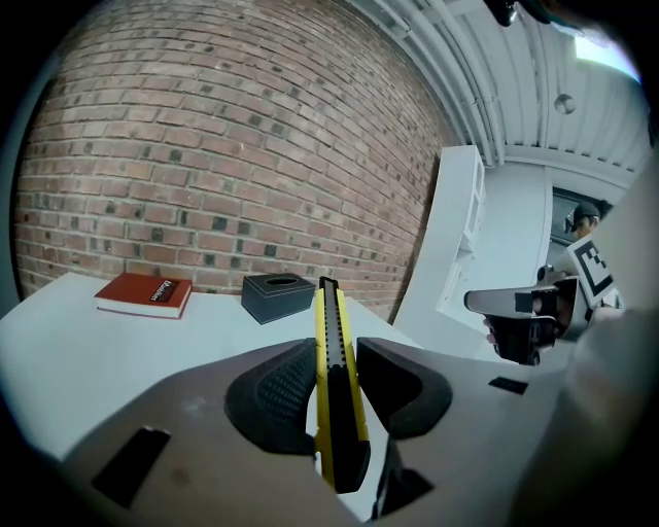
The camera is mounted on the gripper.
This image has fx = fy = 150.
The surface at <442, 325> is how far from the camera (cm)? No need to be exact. About 78 cm from the camera.
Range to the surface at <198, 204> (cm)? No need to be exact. 35 cm.
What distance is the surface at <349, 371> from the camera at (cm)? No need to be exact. The surface at <349, 371> sits about 9 cm away.
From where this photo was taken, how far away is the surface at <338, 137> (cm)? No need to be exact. The camera is 51 cm from the surface at <338, 137>.
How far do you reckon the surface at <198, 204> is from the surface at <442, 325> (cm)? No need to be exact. Close to 125 cm.
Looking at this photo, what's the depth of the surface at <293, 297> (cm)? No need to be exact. It's roughly 45 cm from the lens.
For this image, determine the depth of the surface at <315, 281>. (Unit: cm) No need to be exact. Roughly 66 cm from the viewpoint.
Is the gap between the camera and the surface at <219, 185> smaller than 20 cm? No
